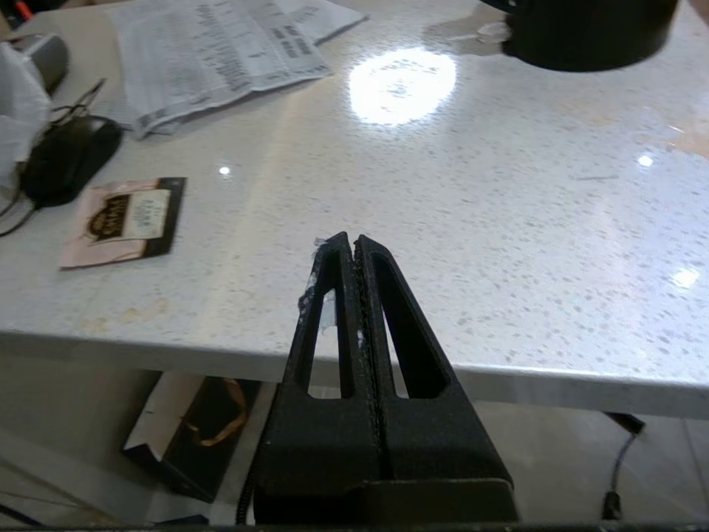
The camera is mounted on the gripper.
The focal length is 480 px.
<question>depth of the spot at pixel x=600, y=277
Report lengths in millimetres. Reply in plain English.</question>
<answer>Looking through the camera, the spot at pixel x=600, y=277 is about 290 millimetres away.</answer>
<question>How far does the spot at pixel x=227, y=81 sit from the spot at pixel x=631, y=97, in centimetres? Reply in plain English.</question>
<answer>The distance separating the spot at pixel x=631, y=97 and the spot at pixel x=227, y=81 is roughly 37.0 centimetres.</answer>
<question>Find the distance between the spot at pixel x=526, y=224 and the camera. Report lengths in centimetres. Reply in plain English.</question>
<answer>The camera is separated from the spot at pixel x=526, y=224 by 32.2 centimetres.</answer>
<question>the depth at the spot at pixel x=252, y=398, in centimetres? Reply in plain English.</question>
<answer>The spot at pixel x=252, y=398 is at a depth of 113.4 centimetres.</answer>
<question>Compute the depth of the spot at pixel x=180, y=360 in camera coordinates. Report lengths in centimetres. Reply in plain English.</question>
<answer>From the viewpoint of this photo, the spot at pixel x=180, y=360 is 30.9 centimetres away.</answer>
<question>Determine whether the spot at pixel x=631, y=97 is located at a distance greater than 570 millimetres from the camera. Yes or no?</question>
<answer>no</answer>
